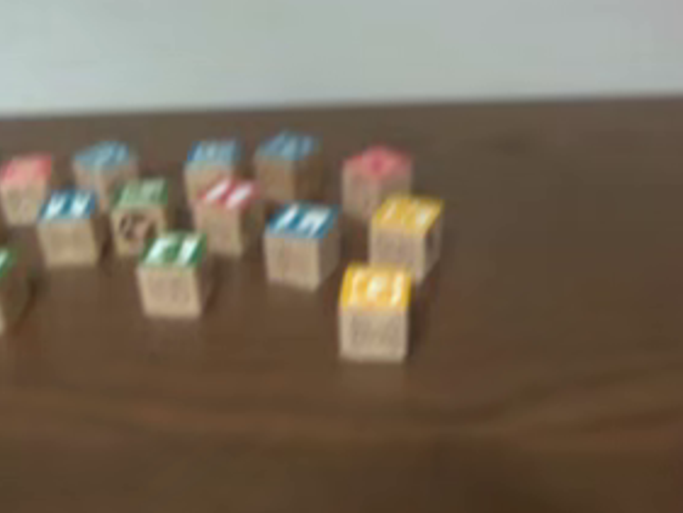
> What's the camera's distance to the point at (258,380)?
Its depth is about 0.351 metres.
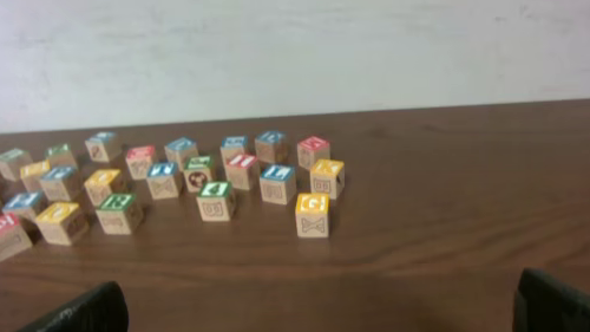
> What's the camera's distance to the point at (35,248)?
Its depth is about 0.386 metres.
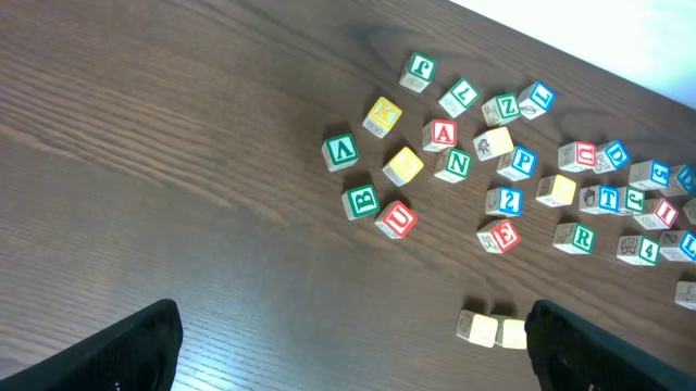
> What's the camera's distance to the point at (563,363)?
Its depth is about 0.076 metres.
